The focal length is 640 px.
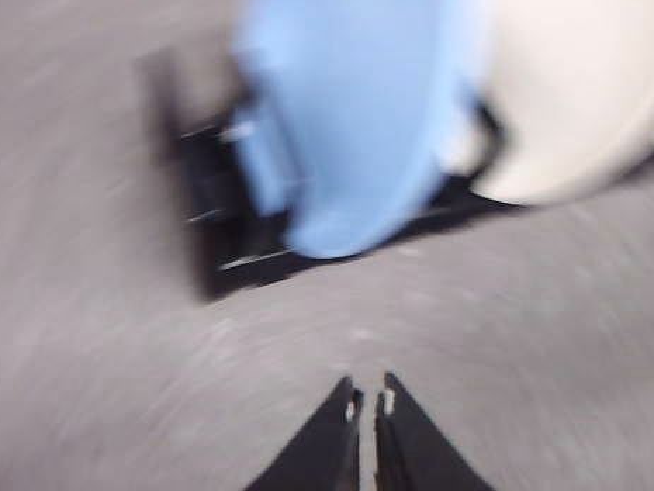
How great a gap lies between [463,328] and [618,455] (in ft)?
0.346

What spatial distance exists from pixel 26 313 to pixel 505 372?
0.875 feet

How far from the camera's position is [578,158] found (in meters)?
0.361

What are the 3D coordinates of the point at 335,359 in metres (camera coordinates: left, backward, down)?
(-0.005, -0.358, 0.064)

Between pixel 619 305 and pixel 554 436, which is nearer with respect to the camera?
pixel 554 436

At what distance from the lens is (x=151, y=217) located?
0.403 meters

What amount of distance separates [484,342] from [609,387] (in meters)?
0.074

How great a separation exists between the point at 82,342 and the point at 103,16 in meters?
0.276

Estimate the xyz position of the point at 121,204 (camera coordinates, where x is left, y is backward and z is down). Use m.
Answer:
(0.127, -0.406, -0.025)

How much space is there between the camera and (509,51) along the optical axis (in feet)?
1.342

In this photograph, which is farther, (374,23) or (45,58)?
(45,58)

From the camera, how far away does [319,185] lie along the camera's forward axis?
0.379 metres

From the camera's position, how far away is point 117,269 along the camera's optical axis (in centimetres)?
38.0

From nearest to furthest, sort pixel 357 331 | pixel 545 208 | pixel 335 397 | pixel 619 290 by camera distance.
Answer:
pixel 335 397 → pixel 357 331 → pixel 619 290 → pixel 545 208

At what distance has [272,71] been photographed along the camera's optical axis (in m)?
0.404

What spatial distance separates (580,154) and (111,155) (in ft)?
0.962

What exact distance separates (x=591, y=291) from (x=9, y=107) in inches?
15.73

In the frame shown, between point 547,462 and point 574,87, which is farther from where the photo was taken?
point 574,87

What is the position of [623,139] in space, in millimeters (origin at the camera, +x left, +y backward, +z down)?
(-160, -337, -57)

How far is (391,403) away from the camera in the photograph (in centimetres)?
11.2

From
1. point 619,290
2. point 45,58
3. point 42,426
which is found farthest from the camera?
point 45,58

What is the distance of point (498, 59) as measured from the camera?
415 millimetres

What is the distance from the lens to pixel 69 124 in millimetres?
439
